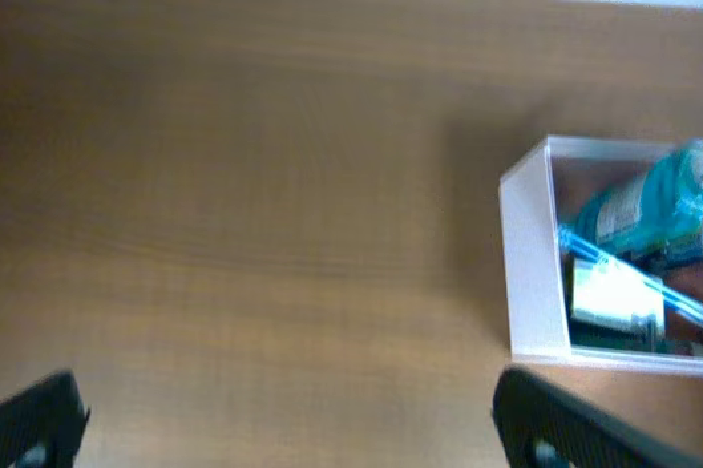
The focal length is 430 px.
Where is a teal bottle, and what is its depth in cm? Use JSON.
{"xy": [647, 212], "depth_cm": 36.4}
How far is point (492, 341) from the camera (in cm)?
43.2
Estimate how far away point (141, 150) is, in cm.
48.9
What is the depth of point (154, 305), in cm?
43.9
